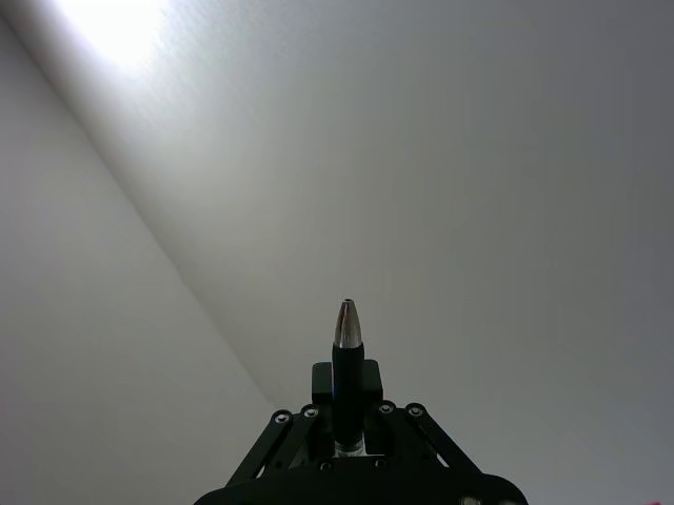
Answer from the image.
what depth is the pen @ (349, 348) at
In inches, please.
5.8 inches

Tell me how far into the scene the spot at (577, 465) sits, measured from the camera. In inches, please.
15.8 inches

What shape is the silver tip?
The silver tip is a tapered cone.

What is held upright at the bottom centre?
It looks like a black pen with a silver tip.

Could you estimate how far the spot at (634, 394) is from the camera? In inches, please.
12.9 inches

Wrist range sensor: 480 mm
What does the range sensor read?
The range sensor reads 480 mm.

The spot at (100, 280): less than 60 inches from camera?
Yes

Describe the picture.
A black gripper holds what looks like a black pen with a silver tip, against plain pale grey surfaces with a bright glow at the top left.

